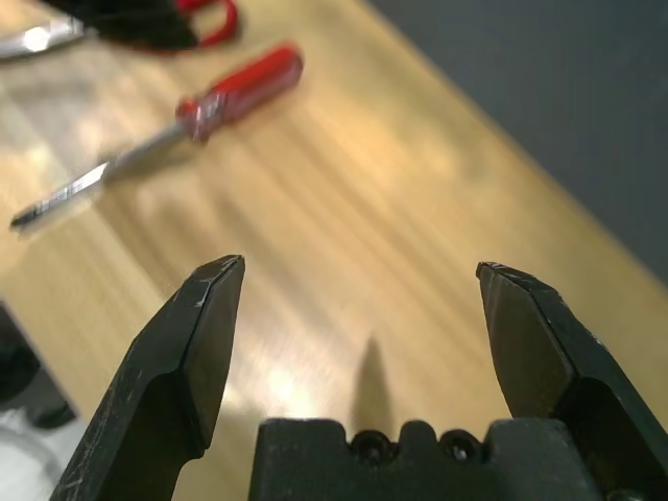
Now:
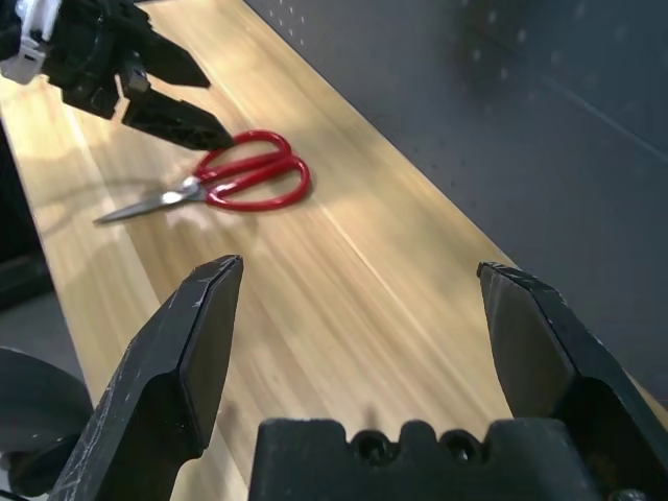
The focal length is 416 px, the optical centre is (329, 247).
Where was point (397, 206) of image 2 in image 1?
[336, 47]
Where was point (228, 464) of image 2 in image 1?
hidden
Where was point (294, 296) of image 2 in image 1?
[227, 151]
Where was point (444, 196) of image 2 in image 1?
[387, 36]
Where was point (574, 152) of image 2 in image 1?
out of view
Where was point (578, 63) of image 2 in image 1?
out of view
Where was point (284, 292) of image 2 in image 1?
[214, 147]
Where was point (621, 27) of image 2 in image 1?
out of view
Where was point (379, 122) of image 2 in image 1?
out of view
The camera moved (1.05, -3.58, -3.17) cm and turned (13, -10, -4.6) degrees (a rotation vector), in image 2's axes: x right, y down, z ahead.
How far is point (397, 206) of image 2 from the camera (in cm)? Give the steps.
Match in image 1: (336, 47)
Lens distortion: small
Without the rotation = (336, 47) rotated by (-13, 10, 4.6) degrees = (418, 155)
Disparity in y = 155 - 206 = -51 px
Pixels from centre = 155 - 247 = -92 px
Depth = (focal length · move down - pixels from centre · move ahead) / disparity = (416 · (-3.58) - (-92) · (-3.17)) / (-51) = (-1489.28 - 291.64) / (-51) = -1780.92 / (-51) = 34.9 cm
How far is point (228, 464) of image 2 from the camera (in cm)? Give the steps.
Match in image 1: hidden, so can't triangulate
Estimated depth ≈ 21.8 cm
